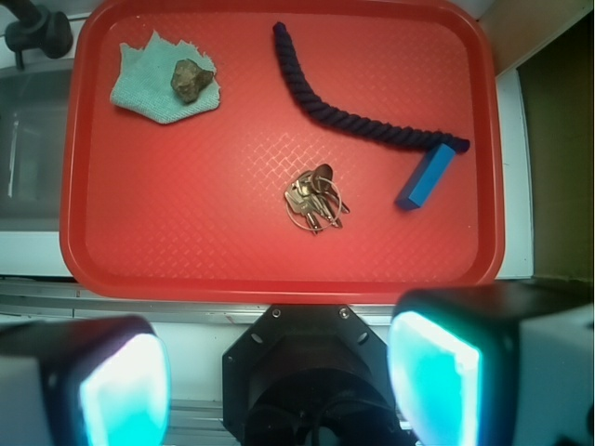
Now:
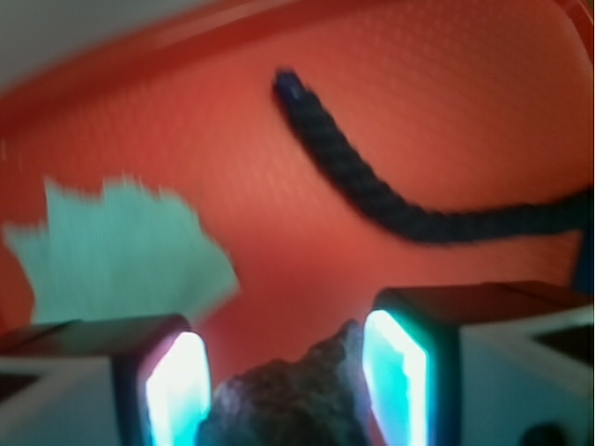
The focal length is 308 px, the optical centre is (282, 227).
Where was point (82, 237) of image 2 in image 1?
[159, 59]
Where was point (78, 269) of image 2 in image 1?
[150, 71]
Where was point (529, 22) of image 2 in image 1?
[417, 45]
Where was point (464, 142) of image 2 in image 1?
[357, 87]
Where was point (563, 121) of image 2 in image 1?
[420, 97]
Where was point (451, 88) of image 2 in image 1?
[358, 61]
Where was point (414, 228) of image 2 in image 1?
[312, 106]
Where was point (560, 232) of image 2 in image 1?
[396, 146]
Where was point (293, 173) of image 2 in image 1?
[267, 69]
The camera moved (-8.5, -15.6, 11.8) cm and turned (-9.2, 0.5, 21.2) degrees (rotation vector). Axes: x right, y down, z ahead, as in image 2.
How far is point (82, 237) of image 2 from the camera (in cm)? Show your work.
In image 1: (159, 59)
Lens distortion: too large to triangulate
Depth by eye ≈ 14.2 cm
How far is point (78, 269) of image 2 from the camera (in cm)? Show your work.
In image 1: (150, 71)
Lens distortion: too large to triangulate
Depth by eye ≈ 14.1 cm
